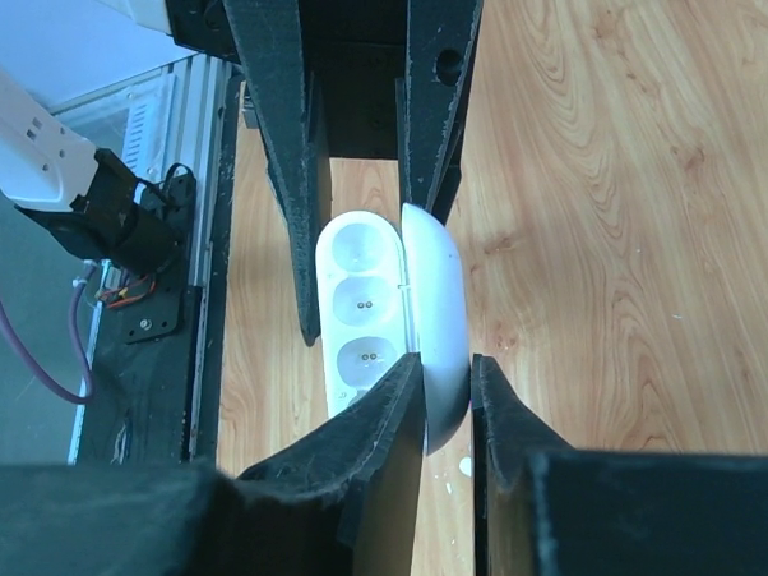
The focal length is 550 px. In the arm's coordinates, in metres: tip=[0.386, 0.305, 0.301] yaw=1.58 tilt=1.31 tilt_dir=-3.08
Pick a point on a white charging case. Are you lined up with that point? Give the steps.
White charging case: at (388, 275)
Going straight down, the gripper lands at: (442, 369)
Offset right in the picture ≈ -0.010 m
Offset up in the picture ≈ 0.021 m
Picture right, in the arm's axes = (cos(yaw), sin(yaw)) = (cos(1.58), sin(1.58)) = (-0.009, 1.000)
Picture up, in the arm's axes = (-sin(yaw), cos(yaw)) = (-1.000, -0.009)
Move = offset right × picture right + offset up × picture up = -0.010 × (-0.009, 1.000) + 0.021 × (-1.000, -0.009) = (-0.021, -0.010) m
Goal = tip + move = (0.386, 0.305) + (-0.021, -0.010) = (0.365, 0.295) m
Distance to move = √((-0.021)² + (-0.010)²) = 0.023 m
Lined up (within 0.02 m)? 0.023 ≥ 0.02, so no
